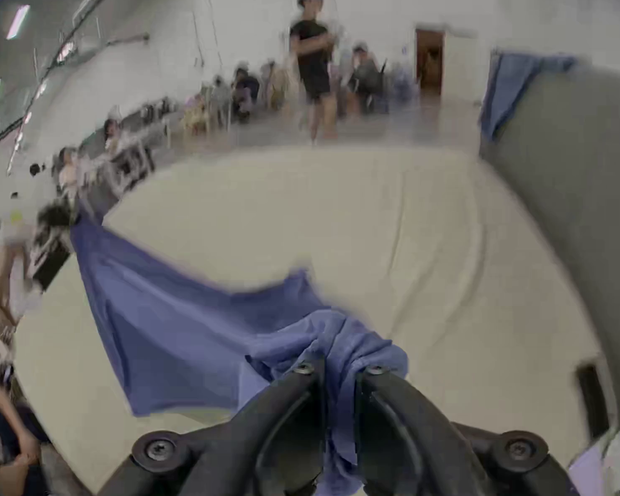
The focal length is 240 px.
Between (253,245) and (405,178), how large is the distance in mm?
574

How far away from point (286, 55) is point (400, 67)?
10.151 feet

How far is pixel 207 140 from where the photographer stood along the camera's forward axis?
4.16m

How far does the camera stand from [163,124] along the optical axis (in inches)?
74.31

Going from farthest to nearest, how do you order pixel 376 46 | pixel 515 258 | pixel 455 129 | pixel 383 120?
pixel 376 46, pixel 383 120, pixel 455 129, pixel 515 258

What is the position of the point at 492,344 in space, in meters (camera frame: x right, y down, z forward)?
(0.327, 0.178, 0.322)

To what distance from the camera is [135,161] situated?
1.62 meters

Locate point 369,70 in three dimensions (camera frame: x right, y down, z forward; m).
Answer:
(0.861, -2.860, 3.062)

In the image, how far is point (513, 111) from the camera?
517 mm

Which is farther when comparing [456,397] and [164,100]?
[164,100]

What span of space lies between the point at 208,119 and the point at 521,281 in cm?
568.4

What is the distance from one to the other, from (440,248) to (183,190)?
109.3cm

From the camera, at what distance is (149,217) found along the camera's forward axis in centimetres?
90.6

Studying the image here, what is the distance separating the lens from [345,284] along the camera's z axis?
19.43 inches

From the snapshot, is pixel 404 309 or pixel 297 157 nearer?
pixel 404 309

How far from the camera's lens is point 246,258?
0.60 meters

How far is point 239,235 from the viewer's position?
682 millimetres

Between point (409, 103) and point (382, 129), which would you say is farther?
point (409, 103)

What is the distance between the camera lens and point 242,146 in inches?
126.88

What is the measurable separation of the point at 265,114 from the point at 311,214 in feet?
15.00

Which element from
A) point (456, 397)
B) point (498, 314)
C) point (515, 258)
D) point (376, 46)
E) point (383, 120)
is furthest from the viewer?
point (376, 46)

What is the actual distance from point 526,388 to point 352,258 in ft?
1.50

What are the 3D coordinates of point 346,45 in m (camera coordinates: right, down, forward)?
(0.771, -5.289, 4.704)
